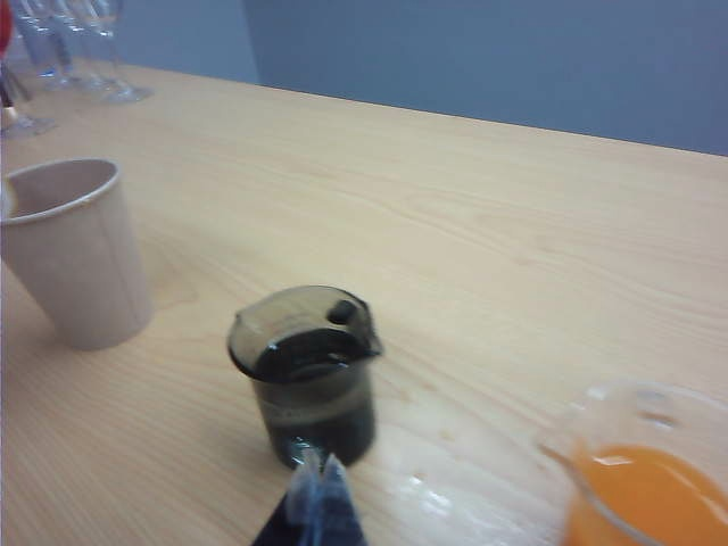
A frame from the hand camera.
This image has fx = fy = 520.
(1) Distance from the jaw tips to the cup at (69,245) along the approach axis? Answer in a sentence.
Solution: The along-axis distance from the fingertips to the cup at (69,245) works out to 164 millimeters.
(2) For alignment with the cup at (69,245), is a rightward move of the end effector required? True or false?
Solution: False
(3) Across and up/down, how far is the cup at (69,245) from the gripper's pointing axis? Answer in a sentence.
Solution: The sideways and vertical offset from the gripper's axis to the cup at (69,245) is 145 millimeters to the left and 43 millimeters down.
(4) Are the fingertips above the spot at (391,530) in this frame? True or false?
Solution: True.
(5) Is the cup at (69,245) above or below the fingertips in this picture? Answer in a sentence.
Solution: In the picture, the cup at (69,245) is above the fingertips.
